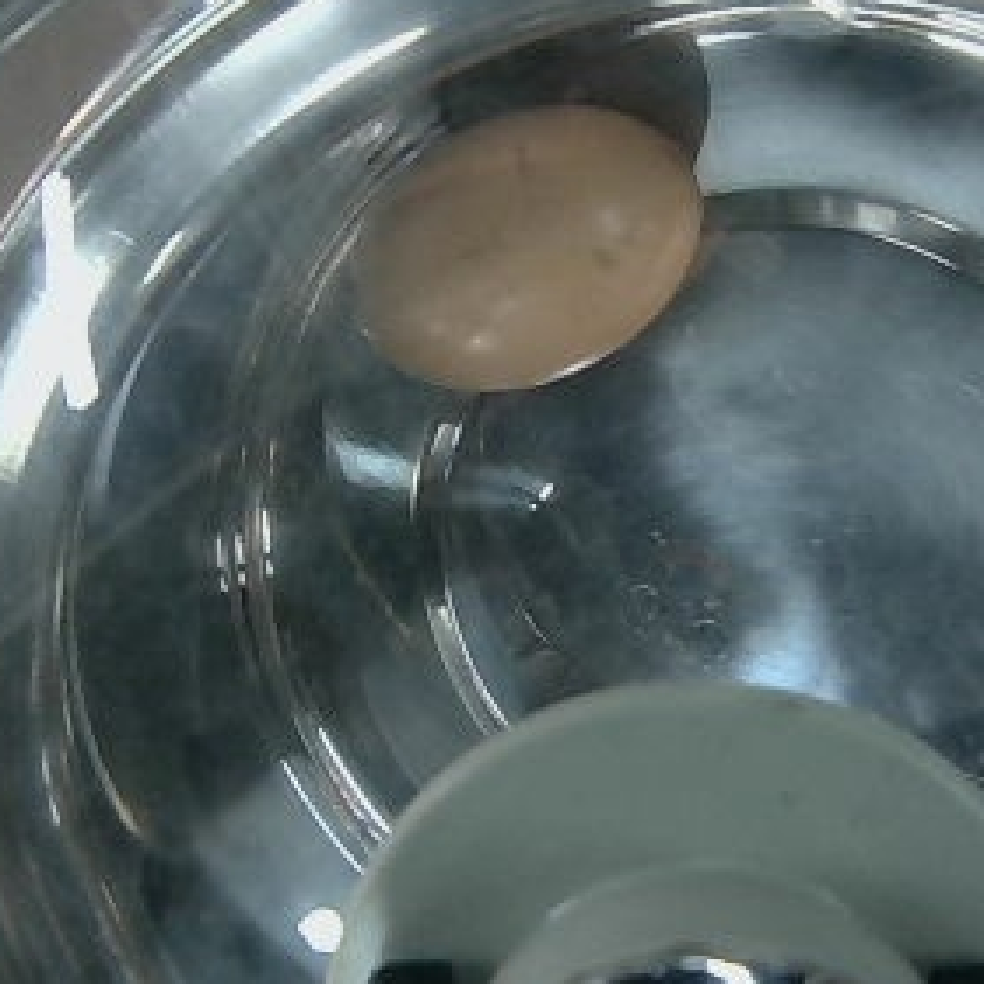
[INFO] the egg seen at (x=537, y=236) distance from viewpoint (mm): 248
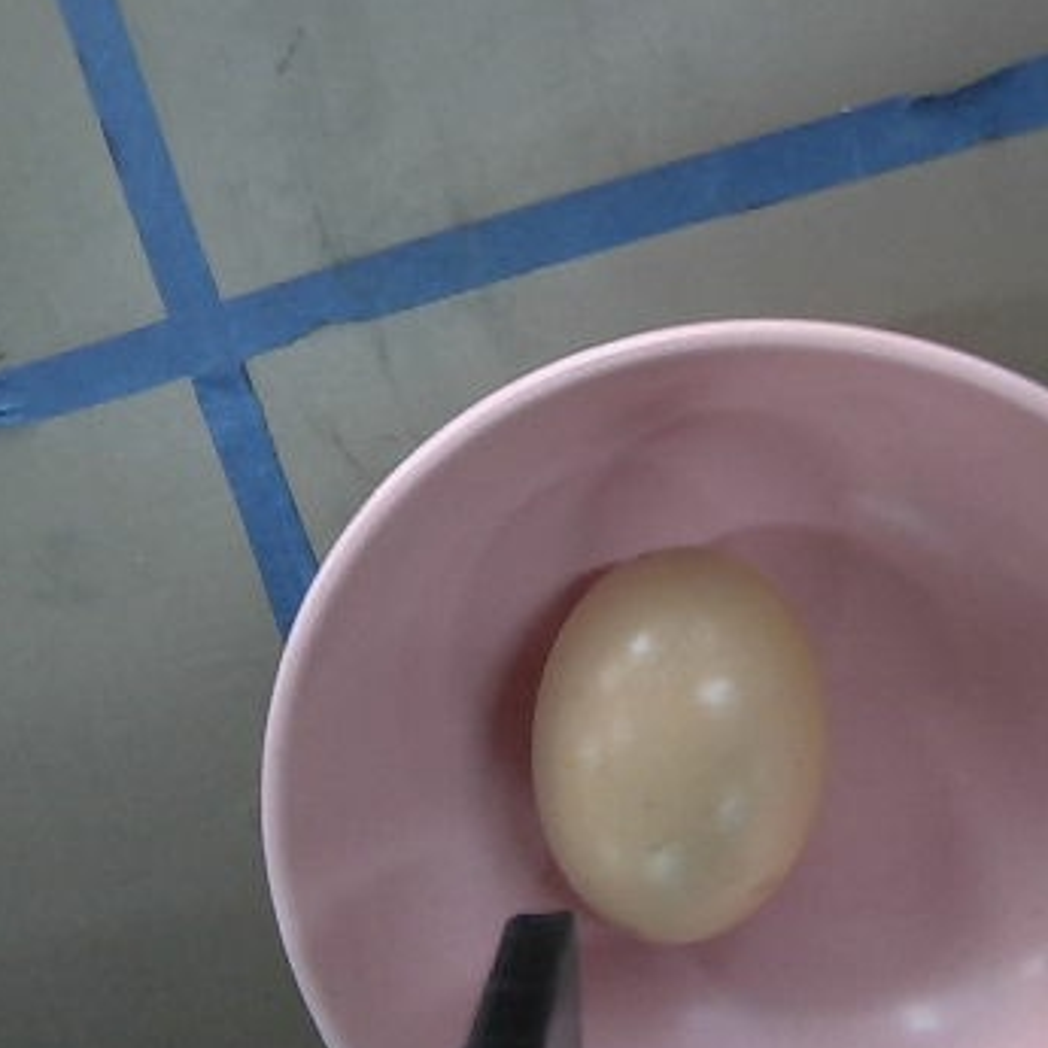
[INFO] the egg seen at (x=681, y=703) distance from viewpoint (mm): 195
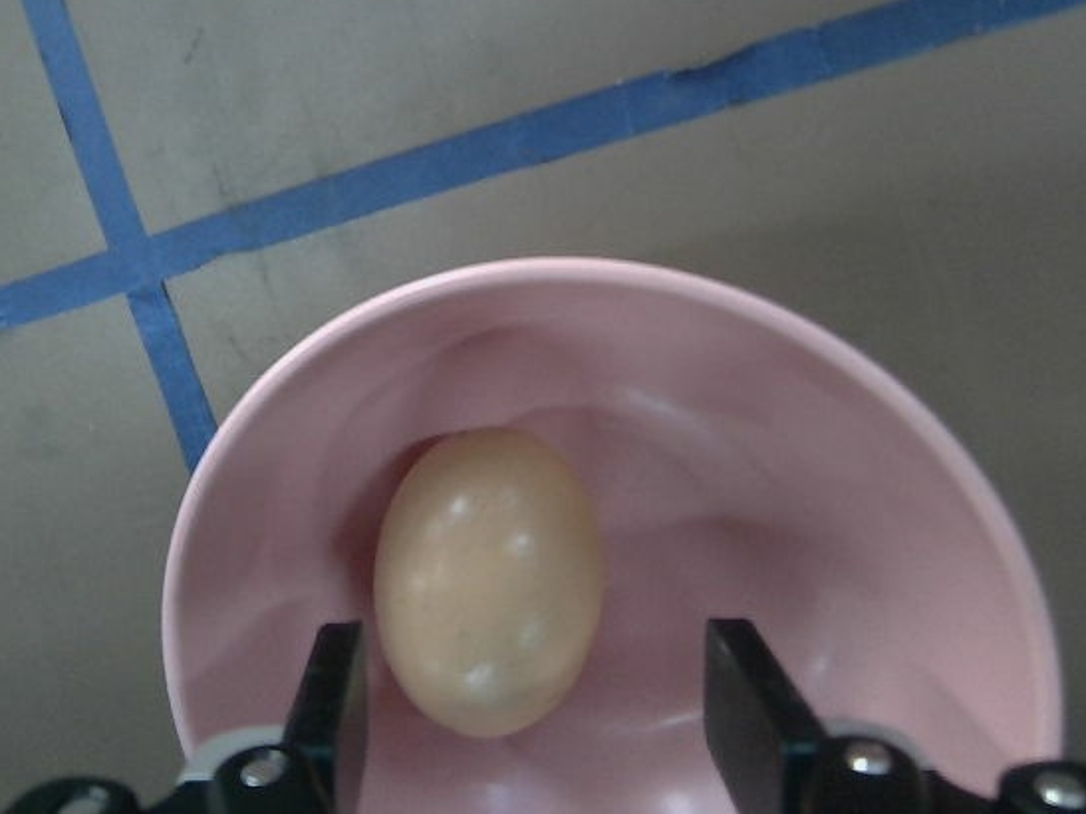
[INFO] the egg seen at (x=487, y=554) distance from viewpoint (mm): 162
